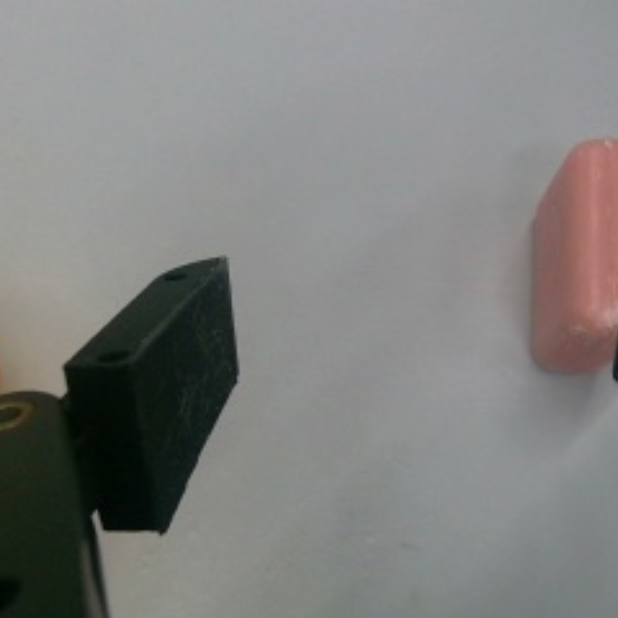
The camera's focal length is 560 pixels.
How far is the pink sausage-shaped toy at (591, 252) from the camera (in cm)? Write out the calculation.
True size: about 8.3 cm
Edge pixels: (589, 369), (594, 140)
Size in pixels = sqrt((594 - 589)^2 + (369 - 140)^2) = 229 px
Depth = focal length * true size / size in pixels = 560 * 8.3 / 229 = 20.3 cm
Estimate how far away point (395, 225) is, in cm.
24.6
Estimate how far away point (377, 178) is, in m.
0.25
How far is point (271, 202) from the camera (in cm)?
24.8
